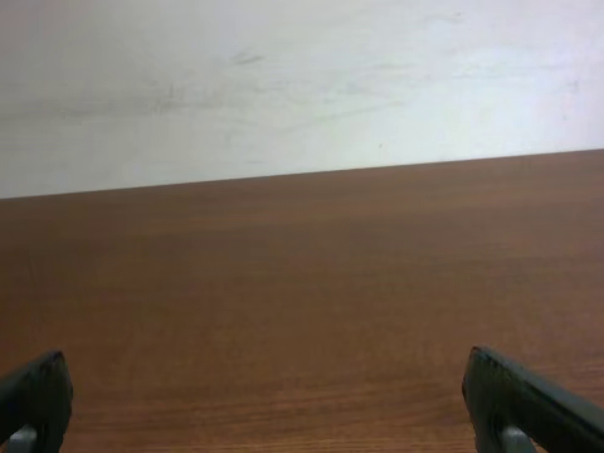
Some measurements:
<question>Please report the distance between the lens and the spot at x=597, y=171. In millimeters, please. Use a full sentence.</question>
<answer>The depth at the spot at x=597, y=171 is 578 millimeters.</answer>
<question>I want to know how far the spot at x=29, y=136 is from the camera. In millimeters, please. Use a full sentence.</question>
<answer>Measured from the camera, the spot at x=29, y=136 is 579 millimeters away.</answer>
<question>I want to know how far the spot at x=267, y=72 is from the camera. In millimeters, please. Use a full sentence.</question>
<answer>The depth of the spot at x=267, y=72 is 559 millimeters.</answer>
